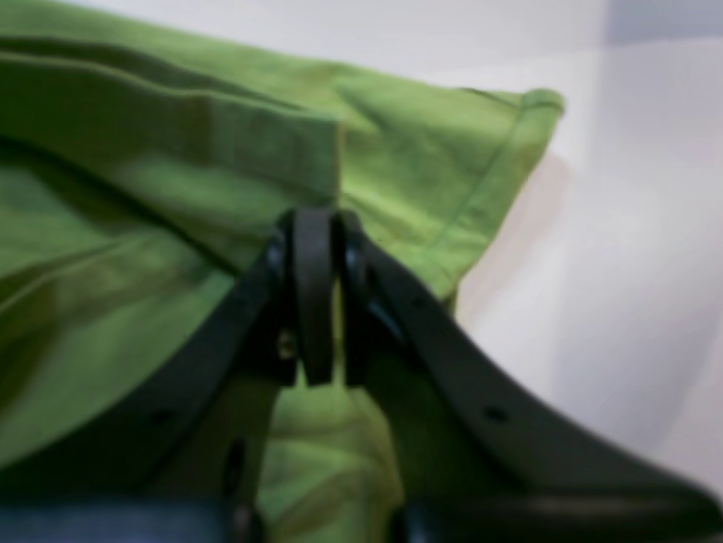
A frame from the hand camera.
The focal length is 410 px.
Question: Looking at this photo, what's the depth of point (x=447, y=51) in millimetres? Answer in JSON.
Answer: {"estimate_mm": 198}

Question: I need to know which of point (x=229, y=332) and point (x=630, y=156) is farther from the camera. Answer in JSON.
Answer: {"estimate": "point (x=630, y=156)"}

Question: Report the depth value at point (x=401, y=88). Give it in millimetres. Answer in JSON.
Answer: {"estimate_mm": 168}

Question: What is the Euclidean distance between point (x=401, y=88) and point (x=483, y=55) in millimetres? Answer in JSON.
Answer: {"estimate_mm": 62}

